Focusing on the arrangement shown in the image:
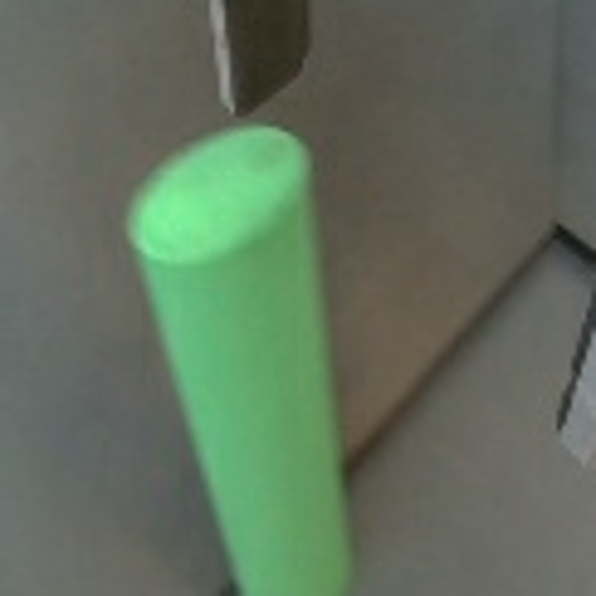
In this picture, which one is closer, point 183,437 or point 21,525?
point 21,525

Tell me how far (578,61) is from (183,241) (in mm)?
258

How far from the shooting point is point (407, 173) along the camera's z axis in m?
0.329

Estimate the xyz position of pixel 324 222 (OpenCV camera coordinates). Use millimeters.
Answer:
(11, -22, 312)

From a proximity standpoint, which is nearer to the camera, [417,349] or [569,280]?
[417,349]

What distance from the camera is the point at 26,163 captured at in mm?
268

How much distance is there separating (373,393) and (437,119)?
9.5 cm

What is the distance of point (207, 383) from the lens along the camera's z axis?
0.199 metres

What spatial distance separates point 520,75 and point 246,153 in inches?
8.21

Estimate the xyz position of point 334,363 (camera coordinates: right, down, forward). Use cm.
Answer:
(1.5, 2.0, 31.1)

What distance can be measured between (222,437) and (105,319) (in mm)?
81

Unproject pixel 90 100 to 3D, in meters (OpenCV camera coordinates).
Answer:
(-0.072, -0.051, 0.278)

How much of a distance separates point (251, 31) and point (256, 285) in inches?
2.60

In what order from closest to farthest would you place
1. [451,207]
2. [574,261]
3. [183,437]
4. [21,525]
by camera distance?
[21,525], [183,437], [451,207], [574,261]

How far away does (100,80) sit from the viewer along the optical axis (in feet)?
0.917

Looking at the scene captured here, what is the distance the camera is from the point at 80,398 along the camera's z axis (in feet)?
0.887

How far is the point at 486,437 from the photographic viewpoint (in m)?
0.317

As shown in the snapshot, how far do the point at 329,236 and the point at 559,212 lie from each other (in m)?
0.126

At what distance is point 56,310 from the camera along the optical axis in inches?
10.58

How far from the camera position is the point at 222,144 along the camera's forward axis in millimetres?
194

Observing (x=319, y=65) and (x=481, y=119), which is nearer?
(x=319, y=65)

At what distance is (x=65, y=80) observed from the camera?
27.5 cm

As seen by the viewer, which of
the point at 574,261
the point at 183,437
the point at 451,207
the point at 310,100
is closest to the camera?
the point at 183,437
